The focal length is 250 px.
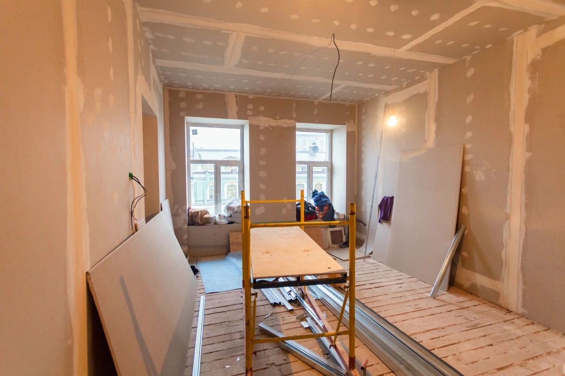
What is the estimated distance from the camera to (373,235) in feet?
14.2

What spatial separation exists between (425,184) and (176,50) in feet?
10.9

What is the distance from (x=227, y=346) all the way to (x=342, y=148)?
387 cm

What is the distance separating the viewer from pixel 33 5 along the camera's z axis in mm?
785

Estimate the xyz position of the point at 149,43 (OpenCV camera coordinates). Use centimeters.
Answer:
(-131, -144, 250)

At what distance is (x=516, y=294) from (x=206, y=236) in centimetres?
390

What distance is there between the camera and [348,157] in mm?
4809

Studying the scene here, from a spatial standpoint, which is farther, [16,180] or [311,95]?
[311,95]

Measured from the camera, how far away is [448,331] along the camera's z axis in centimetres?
217

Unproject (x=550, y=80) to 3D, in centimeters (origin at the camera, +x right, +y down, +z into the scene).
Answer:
(230, -93, 217)

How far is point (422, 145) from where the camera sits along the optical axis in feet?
11.2

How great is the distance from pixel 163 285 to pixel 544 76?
12.0 ft

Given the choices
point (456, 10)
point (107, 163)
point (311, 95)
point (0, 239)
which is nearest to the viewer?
point (0, 239)

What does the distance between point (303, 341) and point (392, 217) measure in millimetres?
2372

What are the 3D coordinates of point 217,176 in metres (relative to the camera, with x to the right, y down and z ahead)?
(-1.18, -0.22, 4.57)

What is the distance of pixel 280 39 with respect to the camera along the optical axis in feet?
8.04

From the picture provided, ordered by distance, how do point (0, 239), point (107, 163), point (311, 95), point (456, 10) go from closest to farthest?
1. point (0, 239)
2. point (107, 163)
3. point (456, 10)
4. point (311, 95)

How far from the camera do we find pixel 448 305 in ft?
8.57

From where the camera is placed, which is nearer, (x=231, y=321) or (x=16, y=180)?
(x=16, y=180)

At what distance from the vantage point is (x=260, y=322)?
2.36 m

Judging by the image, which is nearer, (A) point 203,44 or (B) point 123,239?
(B) point 123,239

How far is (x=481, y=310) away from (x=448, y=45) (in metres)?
2.68

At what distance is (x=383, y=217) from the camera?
12.9ft
